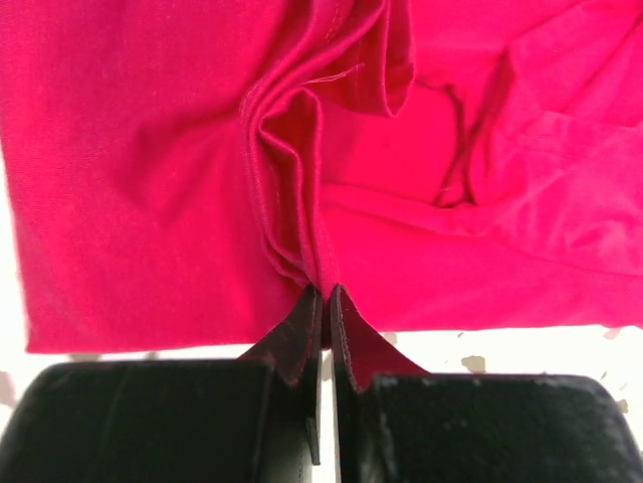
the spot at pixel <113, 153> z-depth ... 15.3 centimeters.
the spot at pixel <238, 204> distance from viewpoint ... 17.0 centimeters.
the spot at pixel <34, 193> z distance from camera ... 15.1 centimeters.
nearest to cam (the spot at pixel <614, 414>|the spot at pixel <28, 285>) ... The spot at pixel <614, 414>.
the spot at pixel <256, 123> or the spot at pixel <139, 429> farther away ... The spot at pixel <256, 123>.
